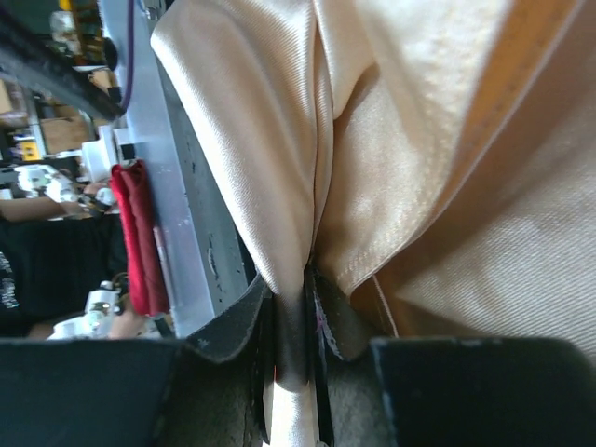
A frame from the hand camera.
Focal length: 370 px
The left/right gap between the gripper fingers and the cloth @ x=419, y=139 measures 3.0 centimeters right.
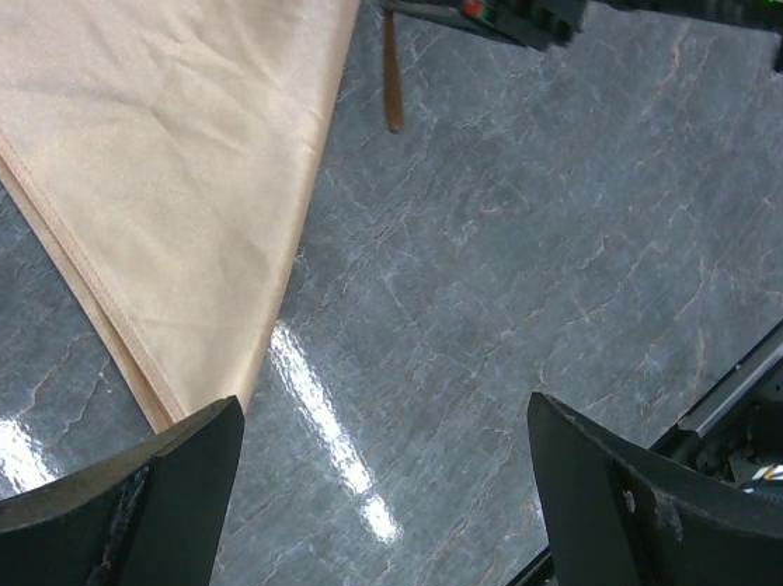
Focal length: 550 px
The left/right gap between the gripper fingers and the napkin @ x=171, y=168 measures 11.8 centimeters left.
